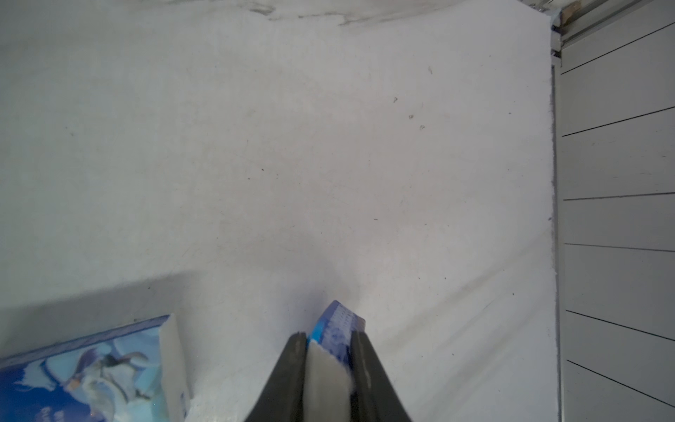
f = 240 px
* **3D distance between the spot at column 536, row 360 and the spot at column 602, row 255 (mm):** 160
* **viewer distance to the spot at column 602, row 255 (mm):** 282
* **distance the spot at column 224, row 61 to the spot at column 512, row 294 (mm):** 296
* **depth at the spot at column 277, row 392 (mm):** 65
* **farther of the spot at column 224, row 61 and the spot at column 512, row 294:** spot at column 512, row 294
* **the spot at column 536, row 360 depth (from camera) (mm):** 231
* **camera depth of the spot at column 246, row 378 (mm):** 139
